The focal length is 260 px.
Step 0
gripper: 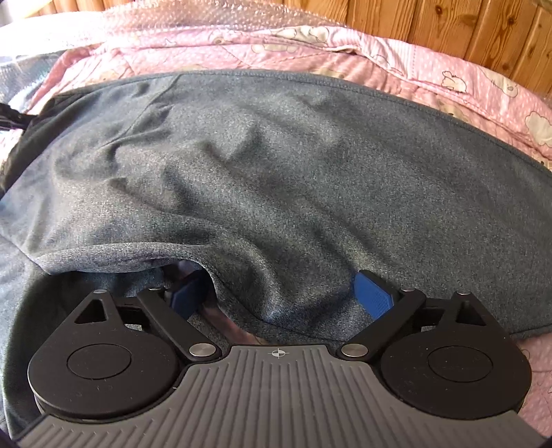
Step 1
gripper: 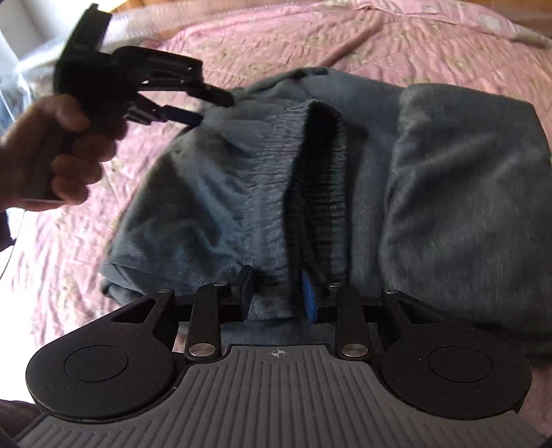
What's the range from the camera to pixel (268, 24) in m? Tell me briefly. From the lens, pixel (268, 24) is about 0.449 m away.
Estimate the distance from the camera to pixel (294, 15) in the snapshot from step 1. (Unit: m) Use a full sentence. In camera coordinates, pixel (294, 15) in the snapshot from step 1 has a depth of 0.435 m.
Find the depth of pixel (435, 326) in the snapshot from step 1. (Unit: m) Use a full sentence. By my estimate, pixel (435, 326) in the snapshot from step 1 is 0.061 m from the camera.
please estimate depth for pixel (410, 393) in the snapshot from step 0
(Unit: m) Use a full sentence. Pixel (410, 393) in the snapshot from step 0 is at a depth of 0.041 m.
